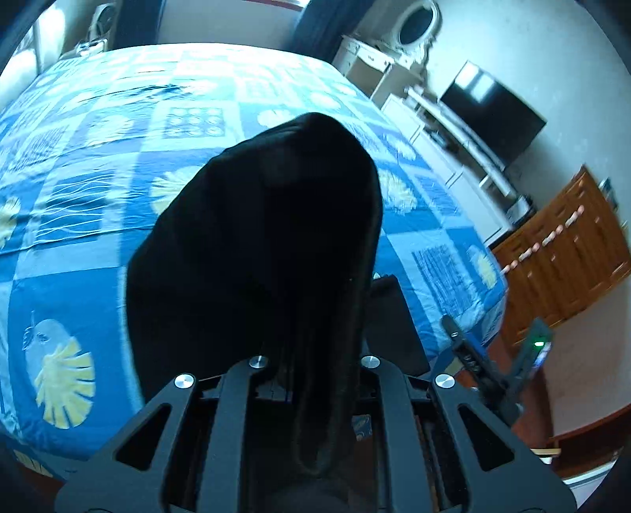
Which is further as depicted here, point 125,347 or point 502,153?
point 502,153

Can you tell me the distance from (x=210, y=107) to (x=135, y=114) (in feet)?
0.631

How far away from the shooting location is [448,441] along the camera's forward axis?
4.2 cm

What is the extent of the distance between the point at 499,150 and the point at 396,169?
4.017ft

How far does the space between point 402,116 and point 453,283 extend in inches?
68.52

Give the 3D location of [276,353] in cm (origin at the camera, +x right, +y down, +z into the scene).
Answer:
(-1.5, 3.7, 8.6)

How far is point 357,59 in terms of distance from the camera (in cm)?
190.7

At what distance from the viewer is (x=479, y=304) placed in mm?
461

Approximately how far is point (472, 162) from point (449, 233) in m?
1.293

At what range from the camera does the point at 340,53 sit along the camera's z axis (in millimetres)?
2104

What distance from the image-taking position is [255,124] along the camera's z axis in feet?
1.623

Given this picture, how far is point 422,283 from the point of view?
409 millimetres

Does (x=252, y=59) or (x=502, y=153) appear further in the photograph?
(x=502, y=153)

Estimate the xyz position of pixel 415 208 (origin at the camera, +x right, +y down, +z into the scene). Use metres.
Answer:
(0.242, -0.112, 0.544)

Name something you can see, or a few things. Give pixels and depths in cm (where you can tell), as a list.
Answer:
- white cabinet (445, 157): 139.7 cm
- dark TV (492, 115): 114.1 cm
- brown wooden door (568, 252)
- bed (79, 166)
- black pants (260, 245)

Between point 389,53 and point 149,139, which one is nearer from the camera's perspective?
point 149,139

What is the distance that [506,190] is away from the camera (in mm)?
1101

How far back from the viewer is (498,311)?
0.534 metres
